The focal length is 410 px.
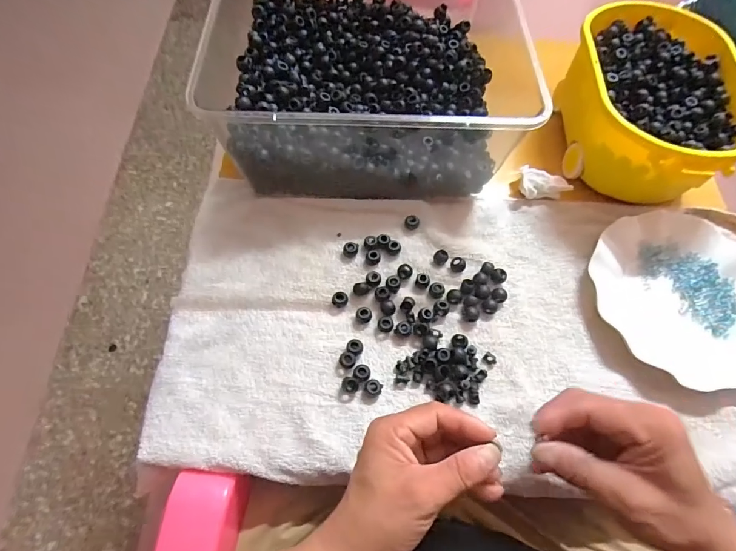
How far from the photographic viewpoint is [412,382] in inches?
14.85

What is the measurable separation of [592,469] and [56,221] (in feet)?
3.970

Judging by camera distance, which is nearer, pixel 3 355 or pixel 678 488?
pixel 678 488

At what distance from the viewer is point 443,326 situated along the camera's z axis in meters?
0.402

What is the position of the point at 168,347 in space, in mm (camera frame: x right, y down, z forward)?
(-187, 68, 384)

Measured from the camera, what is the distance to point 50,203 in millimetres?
1018

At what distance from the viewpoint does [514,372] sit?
0.384m

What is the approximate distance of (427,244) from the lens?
441mm

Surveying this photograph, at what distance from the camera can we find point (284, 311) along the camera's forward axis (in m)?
0.405

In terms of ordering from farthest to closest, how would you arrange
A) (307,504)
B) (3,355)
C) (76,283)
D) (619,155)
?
1. (76,283)
2. (3,355)
3. (619,155)
4. (307,504)

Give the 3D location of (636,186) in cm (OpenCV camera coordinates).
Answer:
(29.1, -9.6, 44.3)

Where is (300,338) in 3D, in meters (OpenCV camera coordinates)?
(-0.065, 0.060, 0.391)

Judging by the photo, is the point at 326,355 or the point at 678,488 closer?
the point at 678,488

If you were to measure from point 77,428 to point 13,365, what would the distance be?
0.176 meters

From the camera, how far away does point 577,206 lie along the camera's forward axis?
0.472 metres

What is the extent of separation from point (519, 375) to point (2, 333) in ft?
2.955

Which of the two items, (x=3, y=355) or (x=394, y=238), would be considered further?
(x=3, y=355)

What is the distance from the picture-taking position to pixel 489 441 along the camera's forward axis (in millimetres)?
287

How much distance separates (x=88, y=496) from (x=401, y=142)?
786 mm

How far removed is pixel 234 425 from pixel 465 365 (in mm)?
211

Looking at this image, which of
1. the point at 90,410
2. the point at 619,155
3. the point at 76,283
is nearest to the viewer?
the point at 619,155

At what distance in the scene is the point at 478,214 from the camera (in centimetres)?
46.5

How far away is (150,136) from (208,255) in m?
0.969
